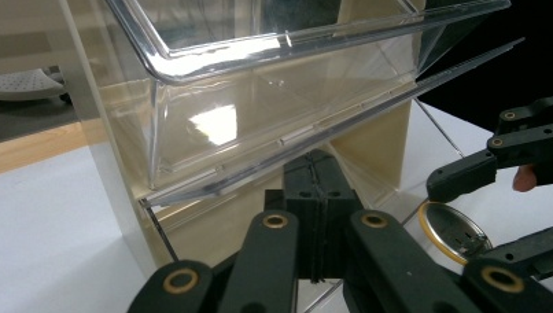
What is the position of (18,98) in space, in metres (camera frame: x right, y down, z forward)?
(-1.370, -0.310, 1.561)

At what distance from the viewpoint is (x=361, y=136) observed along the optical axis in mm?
357

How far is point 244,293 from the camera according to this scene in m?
0.052

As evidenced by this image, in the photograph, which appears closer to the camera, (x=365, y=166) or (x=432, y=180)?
(x=432, y=180)

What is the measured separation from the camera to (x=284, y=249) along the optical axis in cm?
6.3

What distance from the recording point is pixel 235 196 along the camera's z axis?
1.022 ft

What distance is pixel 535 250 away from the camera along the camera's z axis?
131 mm

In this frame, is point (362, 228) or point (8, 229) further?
point (8, 229)

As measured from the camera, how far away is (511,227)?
31.7 cm

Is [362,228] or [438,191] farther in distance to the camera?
[438,191]

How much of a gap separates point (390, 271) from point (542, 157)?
0.566ft

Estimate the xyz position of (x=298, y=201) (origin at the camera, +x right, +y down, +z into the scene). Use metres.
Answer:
(0.006, 0.012, 0.083)

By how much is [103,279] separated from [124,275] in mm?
15

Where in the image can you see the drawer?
(271, 122)

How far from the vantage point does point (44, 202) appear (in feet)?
0.950

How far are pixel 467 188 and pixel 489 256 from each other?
0.161 ft

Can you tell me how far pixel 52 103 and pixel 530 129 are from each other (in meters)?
2.095

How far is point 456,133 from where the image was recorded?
0.458m
